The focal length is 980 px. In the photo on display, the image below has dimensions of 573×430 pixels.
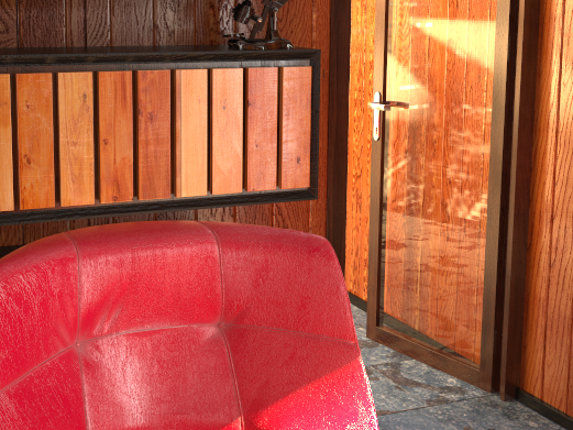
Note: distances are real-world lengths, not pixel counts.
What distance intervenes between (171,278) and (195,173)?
0.81 m

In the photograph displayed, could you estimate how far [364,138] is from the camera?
415 cm

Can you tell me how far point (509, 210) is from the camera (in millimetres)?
3233

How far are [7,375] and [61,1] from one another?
1.36 m

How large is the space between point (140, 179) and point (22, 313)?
949 mm

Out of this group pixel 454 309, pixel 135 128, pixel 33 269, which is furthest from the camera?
pixel 454 309

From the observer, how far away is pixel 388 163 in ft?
12.2

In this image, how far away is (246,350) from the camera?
161cm

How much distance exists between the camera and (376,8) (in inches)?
143

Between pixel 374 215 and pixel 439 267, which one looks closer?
pixel 439 267

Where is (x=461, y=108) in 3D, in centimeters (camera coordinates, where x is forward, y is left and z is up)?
(337, -60, 37)

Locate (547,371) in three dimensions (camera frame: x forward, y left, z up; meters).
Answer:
(3.24, -0.84, -0.50)

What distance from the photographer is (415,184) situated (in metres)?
3.61

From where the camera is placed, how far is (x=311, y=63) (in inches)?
97.4

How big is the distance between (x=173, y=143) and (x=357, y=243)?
6.70 feet

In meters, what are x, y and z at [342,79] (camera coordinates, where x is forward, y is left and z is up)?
(2.84, -0.16, 0.40)

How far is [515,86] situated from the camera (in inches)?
125

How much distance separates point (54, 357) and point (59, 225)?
1157 mm

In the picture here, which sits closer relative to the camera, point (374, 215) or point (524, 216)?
point (524, 216)

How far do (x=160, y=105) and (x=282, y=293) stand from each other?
85 centimetres

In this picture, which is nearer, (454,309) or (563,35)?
(563,35)

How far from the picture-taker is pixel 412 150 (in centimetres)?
360

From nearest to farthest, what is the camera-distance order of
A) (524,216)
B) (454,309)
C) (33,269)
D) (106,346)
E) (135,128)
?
(33,269) → (106,346) → (135,128) → (524,216) → (454,309)
